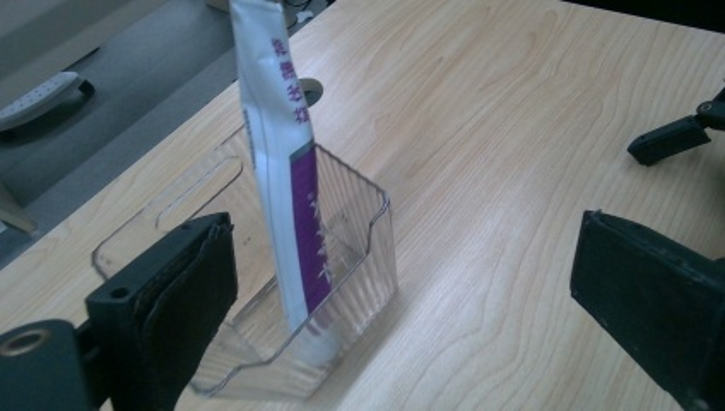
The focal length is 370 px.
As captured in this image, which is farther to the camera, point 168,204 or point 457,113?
point 457,113

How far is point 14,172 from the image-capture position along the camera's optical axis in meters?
1.36

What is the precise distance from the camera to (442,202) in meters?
0.28

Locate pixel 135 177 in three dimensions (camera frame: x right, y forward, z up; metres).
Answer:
(-0.220, 0.357, 0.028)

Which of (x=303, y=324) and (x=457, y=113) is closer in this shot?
(x=303, y=324)

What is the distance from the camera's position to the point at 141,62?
162.0 cm

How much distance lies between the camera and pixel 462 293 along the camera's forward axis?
0.799 feet

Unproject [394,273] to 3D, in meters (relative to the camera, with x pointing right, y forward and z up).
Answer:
(0.019, 0.223, -0.040)

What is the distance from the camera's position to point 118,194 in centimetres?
34.7

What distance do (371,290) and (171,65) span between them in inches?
67.50

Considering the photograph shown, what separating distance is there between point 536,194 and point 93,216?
1.251 feet

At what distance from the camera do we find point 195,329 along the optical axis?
2.88 inches

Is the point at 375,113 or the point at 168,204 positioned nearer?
the point at 168,204

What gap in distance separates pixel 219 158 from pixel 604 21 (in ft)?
1.27

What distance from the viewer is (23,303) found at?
0.30 m

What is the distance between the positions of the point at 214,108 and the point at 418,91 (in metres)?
0.21

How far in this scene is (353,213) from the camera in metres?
0.21
